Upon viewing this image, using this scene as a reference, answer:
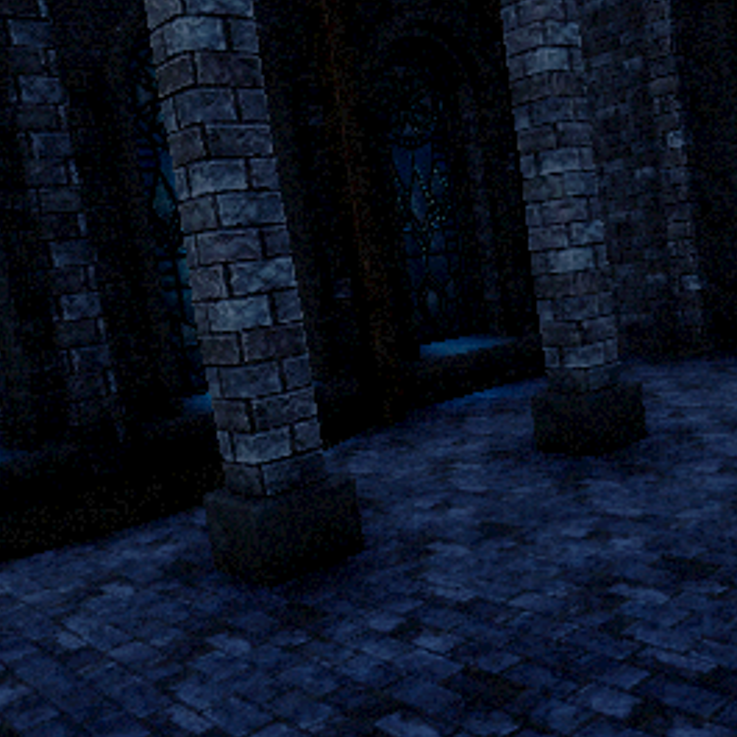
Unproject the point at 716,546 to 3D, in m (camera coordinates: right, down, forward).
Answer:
(1.98, 1.01, 4.81)

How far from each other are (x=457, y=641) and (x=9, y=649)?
8.52ft

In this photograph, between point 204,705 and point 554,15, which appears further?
point 554,15

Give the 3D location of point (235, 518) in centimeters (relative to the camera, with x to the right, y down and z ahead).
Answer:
(-77, 91, 565)

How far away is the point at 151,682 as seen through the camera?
177 inches

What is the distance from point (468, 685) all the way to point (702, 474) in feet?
10.4

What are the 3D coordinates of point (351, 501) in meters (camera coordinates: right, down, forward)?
(-0.07, 0.85, 5.79)

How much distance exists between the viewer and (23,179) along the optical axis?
8416 millimetres

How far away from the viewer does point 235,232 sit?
5.43 meters

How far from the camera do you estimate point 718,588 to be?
427 centimetres

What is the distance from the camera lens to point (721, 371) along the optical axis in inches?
402

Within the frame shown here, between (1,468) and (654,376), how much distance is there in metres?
7.06

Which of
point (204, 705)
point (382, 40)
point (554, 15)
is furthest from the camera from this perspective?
point (382, 40)

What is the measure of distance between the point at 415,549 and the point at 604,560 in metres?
1.30

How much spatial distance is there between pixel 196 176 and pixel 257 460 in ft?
5.65

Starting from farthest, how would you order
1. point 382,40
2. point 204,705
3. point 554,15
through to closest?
point 382,40, point 554,15, point 204,705

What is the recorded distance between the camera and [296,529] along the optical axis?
5.56 metres

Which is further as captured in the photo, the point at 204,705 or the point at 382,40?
the point at 382,40

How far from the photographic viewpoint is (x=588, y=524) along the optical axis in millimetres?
5595

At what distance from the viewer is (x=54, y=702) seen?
450cm

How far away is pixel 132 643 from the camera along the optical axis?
199 inches

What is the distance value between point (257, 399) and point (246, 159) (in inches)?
56.4
